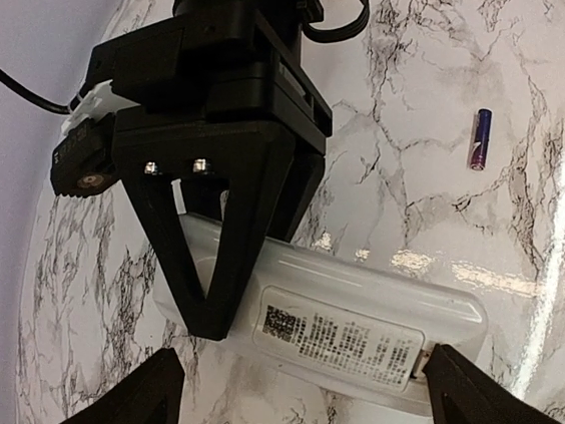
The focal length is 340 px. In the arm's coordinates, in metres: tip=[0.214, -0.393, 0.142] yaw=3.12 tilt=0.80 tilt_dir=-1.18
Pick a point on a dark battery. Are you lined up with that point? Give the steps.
Dark battery: pixel (482, 125)
Going straight down, the gripper lands at: (319, 361)
Gap right in the picture ~ 0.083 m
Gap up in the picture ~ 0.126 m
Picture right, in the arm's axes = (cos(yaw), sin(yaw)) = (cos(3.12), sin(3.12)) = (-1.000, 0.022)
Picture up, in the arm's axes = (-sin(yaw), cos(yaw)) = (-0.022, -1.000)
Move = gap right * picture right + gap up * picture up = 0.083 * (-1.000, 0.022) + 0.126 * (-0.022, -1.000) = (-0.086, -0.124) m
Target = tip + move = (0.214, -0.393) + (-0.086, -0.124) = (0.128, -0.517) m
Distance to move = sqrt((-0.086)**2 + (-0.124)**2) = 0.151 m
Lined up (within 0.02 m)? 0.151 >= 0.02, so no
